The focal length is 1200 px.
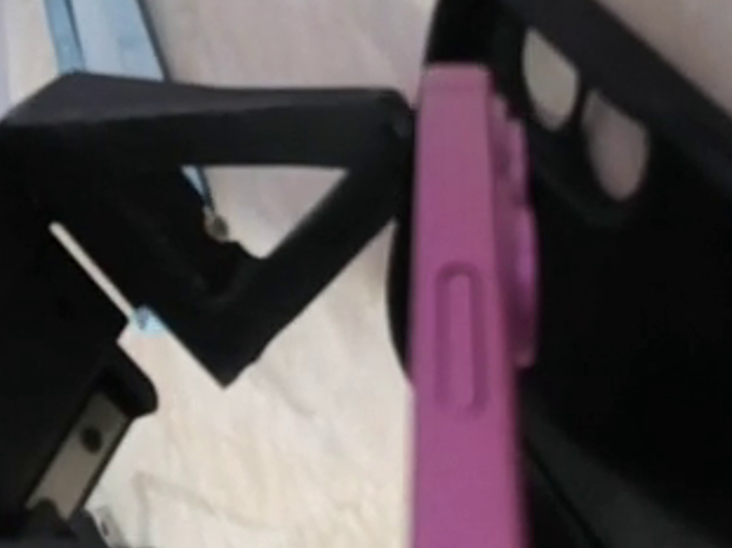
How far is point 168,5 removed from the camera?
1.057 feet

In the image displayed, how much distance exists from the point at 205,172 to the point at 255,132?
0.398 feet

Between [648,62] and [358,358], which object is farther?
[358,358]

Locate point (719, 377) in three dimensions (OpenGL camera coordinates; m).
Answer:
(0.042, -0.012, -0.139)

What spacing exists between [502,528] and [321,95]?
0.128m

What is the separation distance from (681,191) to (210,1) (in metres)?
0.177

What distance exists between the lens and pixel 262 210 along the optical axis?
0.284m

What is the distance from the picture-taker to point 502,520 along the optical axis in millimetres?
76

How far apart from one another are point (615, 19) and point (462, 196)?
5.1 cm

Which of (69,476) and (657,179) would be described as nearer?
(657,179)

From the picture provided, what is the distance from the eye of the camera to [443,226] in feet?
0.340

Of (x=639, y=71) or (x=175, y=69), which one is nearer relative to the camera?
(x=639, y=71)

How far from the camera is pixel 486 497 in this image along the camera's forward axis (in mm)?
78

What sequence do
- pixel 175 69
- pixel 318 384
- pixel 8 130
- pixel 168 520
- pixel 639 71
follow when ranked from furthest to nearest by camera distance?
1. pixel 168 520
2. pixel 175 69
3. pixel 318 384
4. pixel 8 130
5. pixel 639 71

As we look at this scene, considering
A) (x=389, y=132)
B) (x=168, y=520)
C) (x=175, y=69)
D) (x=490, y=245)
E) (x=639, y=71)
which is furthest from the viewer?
(x=168, y=520)

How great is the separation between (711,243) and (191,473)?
28.3 cm

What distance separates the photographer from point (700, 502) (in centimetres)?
14.6

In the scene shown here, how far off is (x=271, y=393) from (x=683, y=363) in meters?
0.171

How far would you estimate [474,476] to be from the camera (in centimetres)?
7.9

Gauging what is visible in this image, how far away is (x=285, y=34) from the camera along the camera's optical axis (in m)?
0.250

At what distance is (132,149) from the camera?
0.685 feet

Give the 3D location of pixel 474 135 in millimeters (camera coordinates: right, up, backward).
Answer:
(10, 13, -115)

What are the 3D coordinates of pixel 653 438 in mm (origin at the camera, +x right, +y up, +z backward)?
(37, -22, -153)
